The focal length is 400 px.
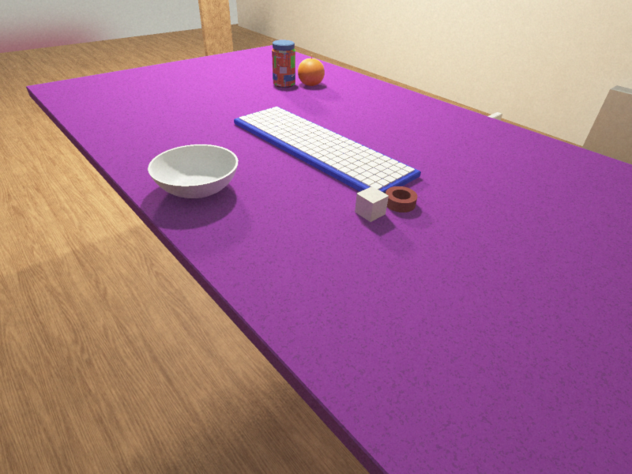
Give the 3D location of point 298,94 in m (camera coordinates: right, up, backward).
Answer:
(-0.050, 0.398, -1.114)

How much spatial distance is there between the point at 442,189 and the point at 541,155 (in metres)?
0.296

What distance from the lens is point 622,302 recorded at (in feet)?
1.714

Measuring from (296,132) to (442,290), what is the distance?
501 millimetres

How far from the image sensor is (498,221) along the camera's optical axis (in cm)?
65.8

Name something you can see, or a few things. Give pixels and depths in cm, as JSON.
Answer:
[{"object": "bowl", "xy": [193, 170], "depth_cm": 74.0}, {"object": "cube", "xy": [371, 204], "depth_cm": 62.7}, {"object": "keyboard", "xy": [328, 150], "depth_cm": 80.7}, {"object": "jar", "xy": [284, 63], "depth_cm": 110.6}]

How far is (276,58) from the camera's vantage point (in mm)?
1102

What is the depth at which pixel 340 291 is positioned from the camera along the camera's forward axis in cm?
52.2

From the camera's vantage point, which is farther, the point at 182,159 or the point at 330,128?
the point at 330,128

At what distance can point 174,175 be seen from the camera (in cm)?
71.8

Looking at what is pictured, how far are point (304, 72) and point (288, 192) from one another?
1.868 feet

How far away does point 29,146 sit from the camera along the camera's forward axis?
7.825 feet

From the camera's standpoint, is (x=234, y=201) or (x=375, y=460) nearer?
(x=375, y=460)

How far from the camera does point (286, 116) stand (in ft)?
3.085

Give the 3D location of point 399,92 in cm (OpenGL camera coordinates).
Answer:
(24.2, 42.0, -115.7)

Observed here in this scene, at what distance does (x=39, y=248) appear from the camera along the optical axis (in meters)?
1.666

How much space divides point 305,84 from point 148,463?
1.108 metres

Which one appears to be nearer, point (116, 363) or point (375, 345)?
point (375, 345)
